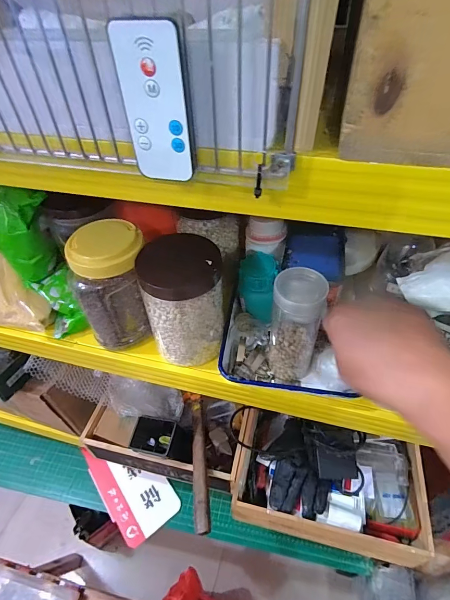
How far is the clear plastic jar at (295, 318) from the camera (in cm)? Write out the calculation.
Opposite edges: (303, 267), (286, 382)
Physical span parallel to the image plane ≈ 13.4 cm
Span in the image = √((303 - 286)² + (382 - 267)²) = 116 px
Focal length ≈ 340 px
Depth = focal length · physical span / span in the image = 340 · 13.4 / 116 = 39.3 cm
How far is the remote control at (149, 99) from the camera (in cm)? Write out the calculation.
Opposite edges: (141, 17), (161, 180)
Physical span parallel to the image plane ≈ 9.5 cm
Span in the image = √((161 - 141)² + (180 - 17)²) = 164 px
Depth = focal length · physical span / span in the image = 340 · 9.5 / 164 = 19.7 cm
